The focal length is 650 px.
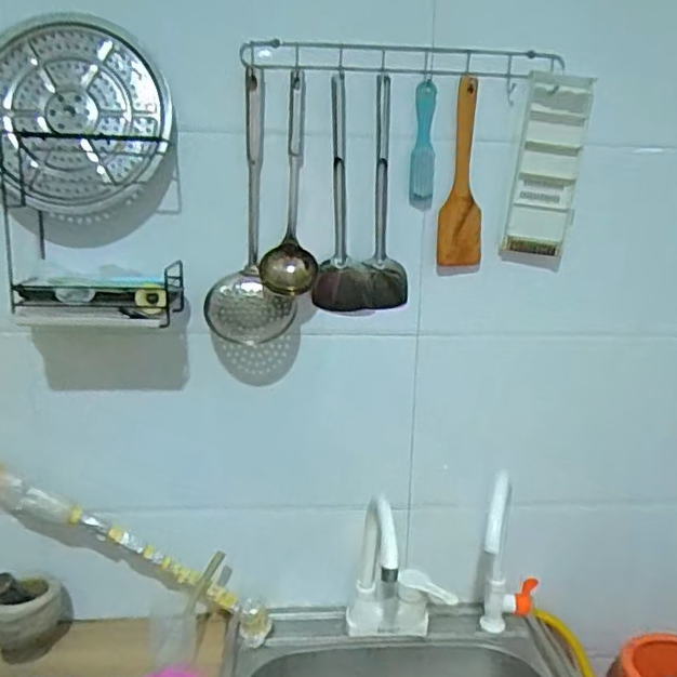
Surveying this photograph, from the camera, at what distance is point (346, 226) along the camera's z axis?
0.935 metres

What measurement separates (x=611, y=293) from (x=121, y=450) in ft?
3.012

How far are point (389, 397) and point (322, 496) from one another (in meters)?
0.205

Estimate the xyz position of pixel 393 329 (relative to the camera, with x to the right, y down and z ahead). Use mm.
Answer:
(85, -14, 1006)

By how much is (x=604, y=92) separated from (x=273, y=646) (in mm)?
1081

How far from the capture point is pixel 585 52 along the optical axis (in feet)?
3.716

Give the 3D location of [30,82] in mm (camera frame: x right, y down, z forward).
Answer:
(-410, -340, 860)

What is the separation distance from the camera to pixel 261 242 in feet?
3.092

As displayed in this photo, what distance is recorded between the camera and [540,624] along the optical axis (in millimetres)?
1063

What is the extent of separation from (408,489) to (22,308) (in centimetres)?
64.4

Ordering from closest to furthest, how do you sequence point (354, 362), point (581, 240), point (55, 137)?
point (55, 137) < point (354, 362) < point (581, 240)

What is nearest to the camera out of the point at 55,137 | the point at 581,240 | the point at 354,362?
the point at 55,137

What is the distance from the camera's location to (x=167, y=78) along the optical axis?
2.907ft

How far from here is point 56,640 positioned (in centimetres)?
100.6

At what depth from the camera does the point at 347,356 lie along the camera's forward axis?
3.320 ft

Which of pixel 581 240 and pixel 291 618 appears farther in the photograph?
pixel 581 240

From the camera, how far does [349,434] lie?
105.7 centimetres

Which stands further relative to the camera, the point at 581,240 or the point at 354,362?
the point at 581,240

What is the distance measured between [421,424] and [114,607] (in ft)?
1.922

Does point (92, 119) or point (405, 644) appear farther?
point (405, 644)

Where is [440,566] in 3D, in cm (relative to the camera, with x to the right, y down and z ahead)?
(17.2, 38.3, 108.7)

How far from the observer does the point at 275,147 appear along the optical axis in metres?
0.916

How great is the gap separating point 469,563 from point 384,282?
51.4cm
